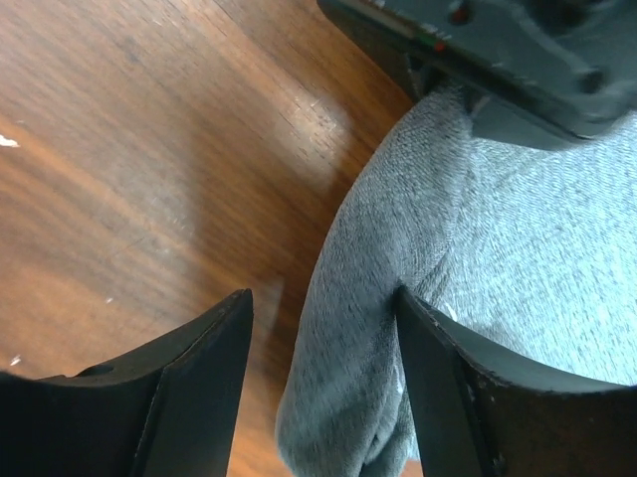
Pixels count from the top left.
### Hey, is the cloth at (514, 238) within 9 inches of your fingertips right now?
yes

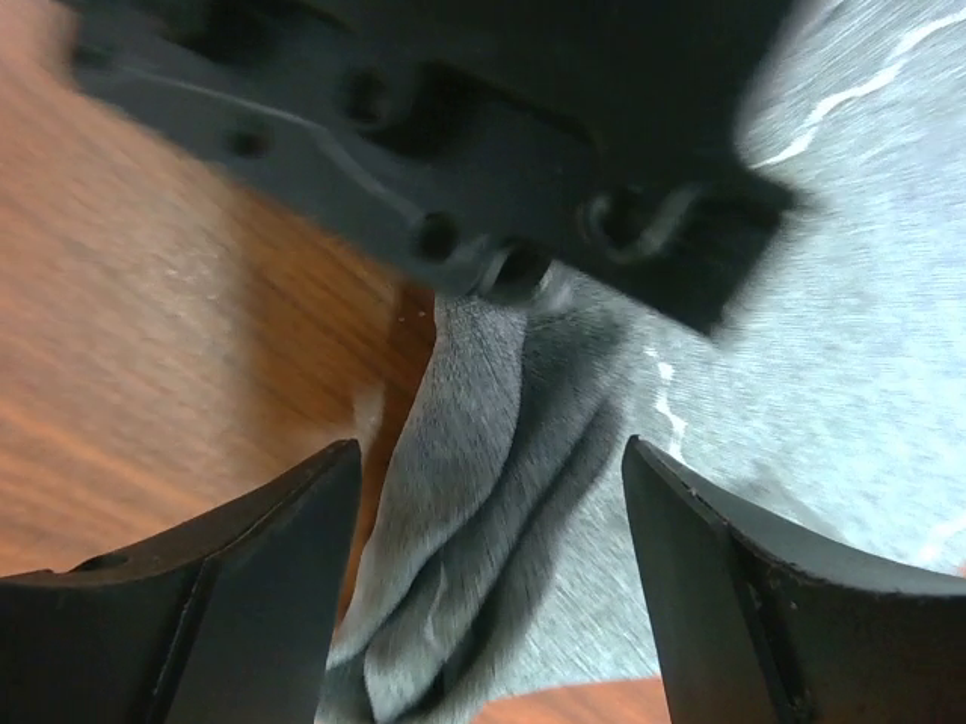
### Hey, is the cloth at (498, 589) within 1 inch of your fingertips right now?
no

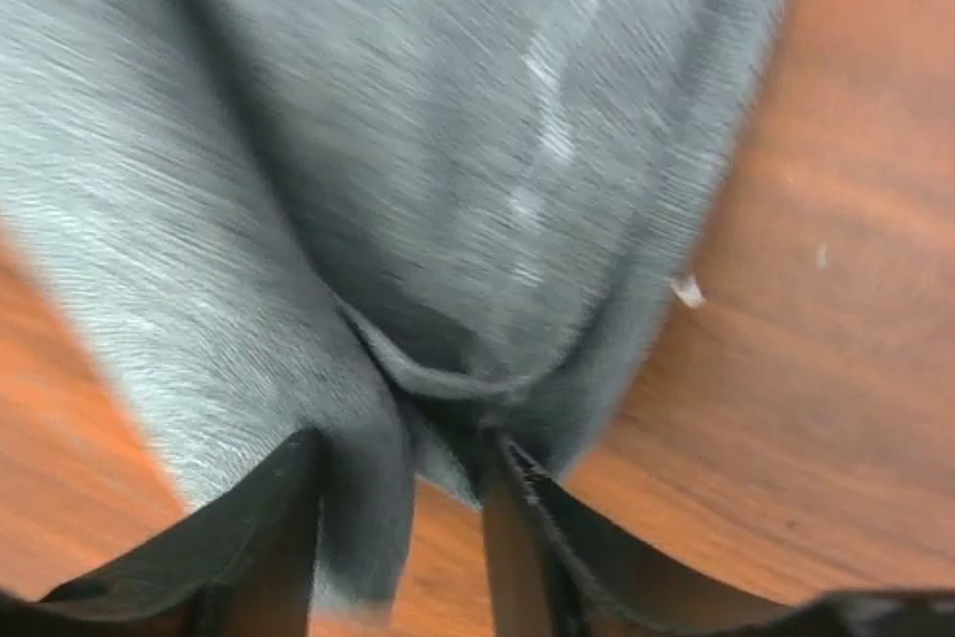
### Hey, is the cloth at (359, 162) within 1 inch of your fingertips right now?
no

